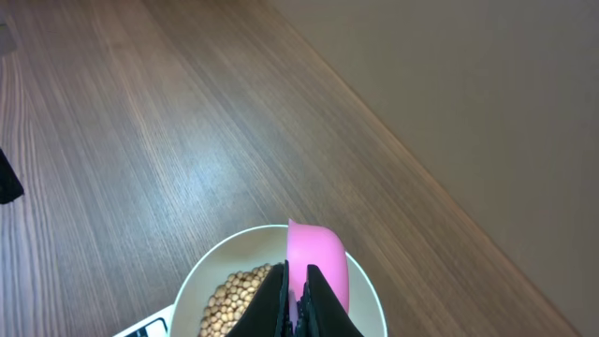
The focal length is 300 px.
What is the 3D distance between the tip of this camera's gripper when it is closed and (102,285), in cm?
30.8

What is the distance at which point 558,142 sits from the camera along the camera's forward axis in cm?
33.1

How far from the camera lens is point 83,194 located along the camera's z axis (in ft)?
1.19

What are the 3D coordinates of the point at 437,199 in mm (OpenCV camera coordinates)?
(216, 49, 464)

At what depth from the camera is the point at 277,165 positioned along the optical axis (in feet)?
1.46

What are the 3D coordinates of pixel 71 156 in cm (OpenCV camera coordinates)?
(-29.2, -1.4, 39.0)

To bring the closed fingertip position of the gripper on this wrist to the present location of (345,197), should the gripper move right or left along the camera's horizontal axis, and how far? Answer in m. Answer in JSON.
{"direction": "right", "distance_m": 0.071}

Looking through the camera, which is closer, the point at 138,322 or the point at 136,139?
the point at 138,322

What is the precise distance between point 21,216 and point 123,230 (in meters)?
0.11

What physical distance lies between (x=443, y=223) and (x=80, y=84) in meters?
0.58

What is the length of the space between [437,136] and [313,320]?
0.45m

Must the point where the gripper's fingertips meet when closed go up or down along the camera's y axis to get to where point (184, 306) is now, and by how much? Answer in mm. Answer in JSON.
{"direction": "down", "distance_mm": 73}

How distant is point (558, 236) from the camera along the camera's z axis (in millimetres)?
363

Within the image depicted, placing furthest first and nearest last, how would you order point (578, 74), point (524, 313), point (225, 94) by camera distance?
point (225, 94)
point (524, 313)
point (578, 74)

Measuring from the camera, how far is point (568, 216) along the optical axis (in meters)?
0.35

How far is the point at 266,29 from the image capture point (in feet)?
2.13

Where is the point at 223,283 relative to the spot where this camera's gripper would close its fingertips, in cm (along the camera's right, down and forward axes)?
(-6.8, 7.3, 18.8)

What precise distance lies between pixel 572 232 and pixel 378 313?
27.6 cm

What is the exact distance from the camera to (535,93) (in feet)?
1.09

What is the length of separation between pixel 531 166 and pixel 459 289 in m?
0.18

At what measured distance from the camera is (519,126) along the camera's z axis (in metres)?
0.36

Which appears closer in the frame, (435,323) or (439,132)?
(435,323)

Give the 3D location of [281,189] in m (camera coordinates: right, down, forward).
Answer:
(-0.021, 0.030, 0.422)

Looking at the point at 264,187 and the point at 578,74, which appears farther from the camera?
the point at 264,187

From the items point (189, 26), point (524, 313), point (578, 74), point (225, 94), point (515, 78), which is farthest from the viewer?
point (189, 26)

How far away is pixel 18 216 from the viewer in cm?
33.5

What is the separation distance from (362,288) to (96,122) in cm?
41.6
